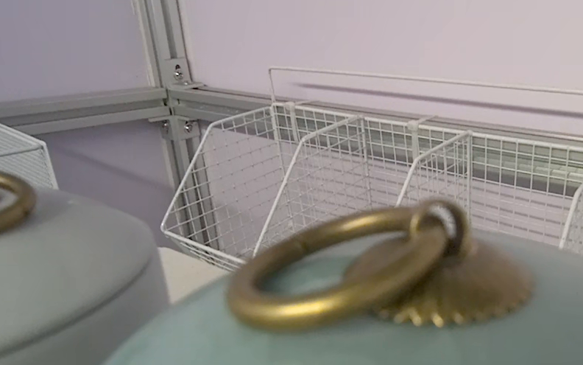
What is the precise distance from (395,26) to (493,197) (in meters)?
0.156

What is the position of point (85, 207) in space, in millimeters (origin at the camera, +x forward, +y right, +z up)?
(130, -44, -7)

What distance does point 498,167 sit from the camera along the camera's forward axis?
348 millimetres

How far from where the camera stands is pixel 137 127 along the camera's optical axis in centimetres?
69.4

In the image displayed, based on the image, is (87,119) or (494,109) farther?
(87,119)

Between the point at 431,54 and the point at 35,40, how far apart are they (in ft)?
1.393

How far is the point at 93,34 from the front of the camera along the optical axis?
0.652 m

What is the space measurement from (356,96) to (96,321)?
0.396 meters

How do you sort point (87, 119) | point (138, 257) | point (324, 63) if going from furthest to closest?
point (87, 119) → point (324, 63) → point (138, 257)

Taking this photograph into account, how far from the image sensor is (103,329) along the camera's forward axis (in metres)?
0.104

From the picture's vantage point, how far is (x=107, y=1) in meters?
0.656

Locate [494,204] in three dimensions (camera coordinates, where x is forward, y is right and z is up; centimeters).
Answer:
(38.7, 16.9, -1.5)

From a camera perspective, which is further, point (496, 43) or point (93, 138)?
point (93, 138)

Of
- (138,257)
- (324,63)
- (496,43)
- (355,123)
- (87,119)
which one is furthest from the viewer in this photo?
(87,119)

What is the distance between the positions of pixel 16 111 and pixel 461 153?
45.3 cm

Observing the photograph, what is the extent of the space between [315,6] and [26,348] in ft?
1.437

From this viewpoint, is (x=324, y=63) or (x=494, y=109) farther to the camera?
(x=324, y=63)

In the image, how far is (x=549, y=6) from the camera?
323 mm

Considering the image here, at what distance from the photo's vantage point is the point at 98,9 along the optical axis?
652 mm

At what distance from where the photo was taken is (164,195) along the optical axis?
728mm

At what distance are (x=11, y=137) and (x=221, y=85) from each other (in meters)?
0.209

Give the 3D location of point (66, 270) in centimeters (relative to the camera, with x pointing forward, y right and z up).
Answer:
(10.6, -4.0, -1.6)

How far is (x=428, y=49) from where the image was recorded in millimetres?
405
